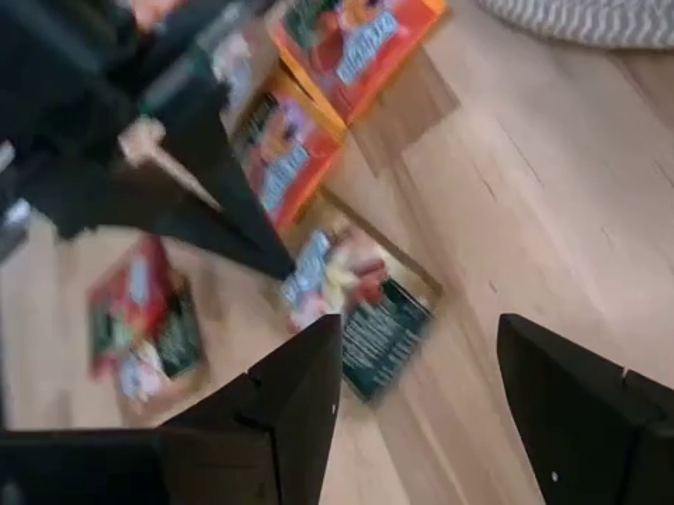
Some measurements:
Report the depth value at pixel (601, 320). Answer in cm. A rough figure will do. 12
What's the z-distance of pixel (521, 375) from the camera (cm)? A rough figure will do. 9
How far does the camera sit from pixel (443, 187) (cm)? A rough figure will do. 16
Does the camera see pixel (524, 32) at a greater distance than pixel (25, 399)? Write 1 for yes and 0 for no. 0
